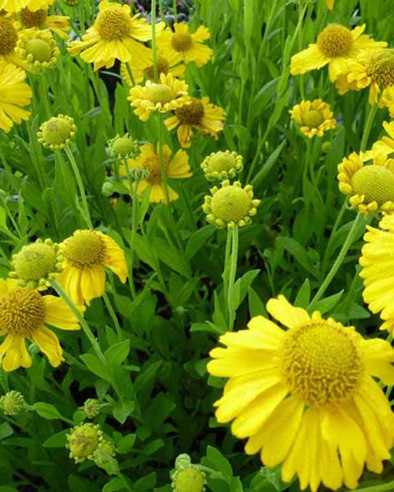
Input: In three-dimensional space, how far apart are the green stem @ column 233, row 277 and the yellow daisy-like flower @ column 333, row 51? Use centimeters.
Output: 17.9
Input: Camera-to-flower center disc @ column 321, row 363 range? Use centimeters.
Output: 25.8
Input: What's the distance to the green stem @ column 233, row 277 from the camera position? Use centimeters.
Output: 31.5
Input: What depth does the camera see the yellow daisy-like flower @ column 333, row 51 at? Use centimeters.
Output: 44.6
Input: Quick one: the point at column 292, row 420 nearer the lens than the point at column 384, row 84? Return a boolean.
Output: true
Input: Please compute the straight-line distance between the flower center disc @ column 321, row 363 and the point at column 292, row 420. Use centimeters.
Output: 1.9
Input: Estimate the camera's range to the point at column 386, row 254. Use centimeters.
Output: 29.3
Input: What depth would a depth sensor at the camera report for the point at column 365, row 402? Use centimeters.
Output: 26.1
